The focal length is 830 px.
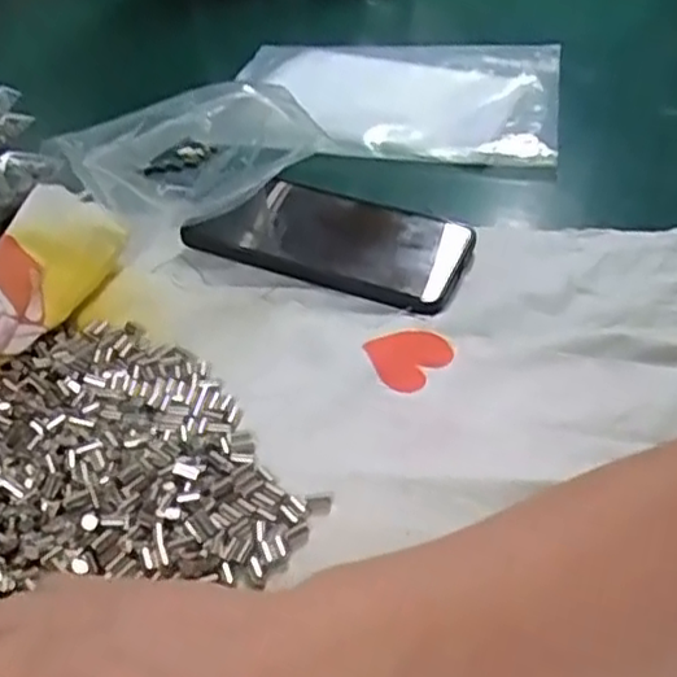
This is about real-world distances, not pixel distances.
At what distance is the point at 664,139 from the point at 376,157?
205mm

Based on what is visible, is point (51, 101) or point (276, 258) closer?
point (276, 258)

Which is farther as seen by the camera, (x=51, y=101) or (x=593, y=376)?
(x=51, y=101)

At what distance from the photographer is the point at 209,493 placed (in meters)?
0.353

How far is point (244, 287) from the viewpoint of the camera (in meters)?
0.473

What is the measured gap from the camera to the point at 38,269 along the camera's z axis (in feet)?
1.430

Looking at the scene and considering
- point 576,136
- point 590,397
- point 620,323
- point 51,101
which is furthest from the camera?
point 51,101

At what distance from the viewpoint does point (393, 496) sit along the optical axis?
0.353 metres

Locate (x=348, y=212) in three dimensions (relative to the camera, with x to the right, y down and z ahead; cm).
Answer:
(0.6, -7.8, 51.3)

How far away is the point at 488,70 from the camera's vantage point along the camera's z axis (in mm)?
689

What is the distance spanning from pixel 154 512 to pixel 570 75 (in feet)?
1.745

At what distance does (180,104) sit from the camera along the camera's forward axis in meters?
0.457

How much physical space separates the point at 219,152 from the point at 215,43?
0.330m

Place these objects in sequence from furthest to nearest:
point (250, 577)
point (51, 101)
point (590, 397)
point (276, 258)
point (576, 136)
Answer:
1. point (51, 101)
2. point (576, 136)
3. point (276, 258)
4. point (590, 397)
5. point (250, 577)

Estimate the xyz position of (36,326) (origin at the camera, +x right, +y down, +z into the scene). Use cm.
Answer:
(-15.4, -0.6, 42.3)

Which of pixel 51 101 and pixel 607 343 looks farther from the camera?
pixel 51 101

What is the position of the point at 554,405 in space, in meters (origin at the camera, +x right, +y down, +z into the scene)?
(0.102, 0.032, 0.391)

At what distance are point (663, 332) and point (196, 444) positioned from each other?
0.245m

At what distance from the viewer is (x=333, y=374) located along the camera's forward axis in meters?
0.412

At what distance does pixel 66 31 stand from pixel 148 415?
802 millimetres

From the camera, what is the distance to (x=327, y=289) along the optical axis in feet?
1.518

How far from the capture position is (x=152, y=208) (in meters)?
0.488

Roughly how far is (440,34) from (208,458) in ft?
2.623
